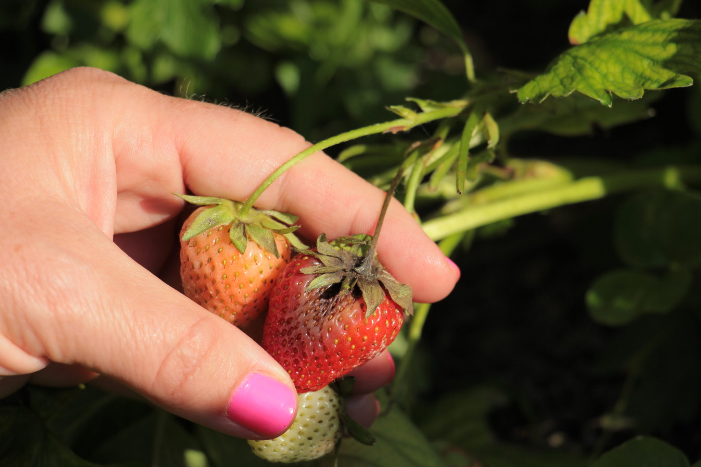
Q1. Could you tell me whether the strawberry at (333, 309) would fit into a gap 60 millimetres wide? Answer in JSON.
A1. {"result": true}

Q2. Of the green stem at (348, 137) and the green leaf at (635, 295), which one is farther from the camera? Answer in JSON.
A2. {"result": "green leaf"}

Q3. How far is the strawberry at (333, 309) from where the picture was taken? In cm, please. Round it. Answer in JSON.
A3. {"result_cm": 18}

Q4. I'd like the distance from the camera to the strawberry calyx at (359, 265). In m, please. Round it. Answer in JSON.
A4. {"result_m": 0.19}

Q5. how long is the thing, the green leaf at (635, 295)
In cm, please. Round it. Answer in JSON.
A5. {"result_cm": 3}

